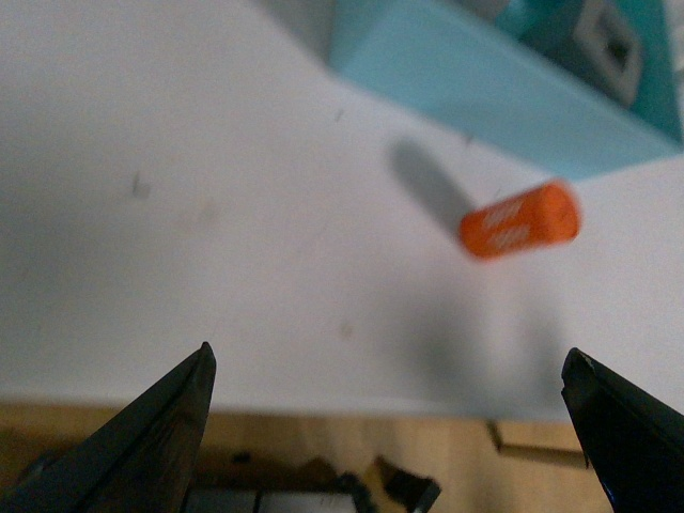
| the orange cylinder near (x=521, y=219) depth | 305 millimetres |
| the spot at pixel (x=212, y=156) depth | 269 millimetres |
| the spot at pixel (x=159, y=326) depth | 233 millimetres |
